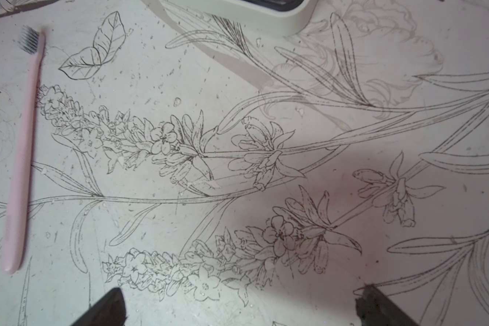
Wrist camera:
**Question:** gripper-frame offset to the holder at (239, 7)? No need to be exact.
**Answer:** Left: 0 cm, up: 10 cm and forward: 12 cm

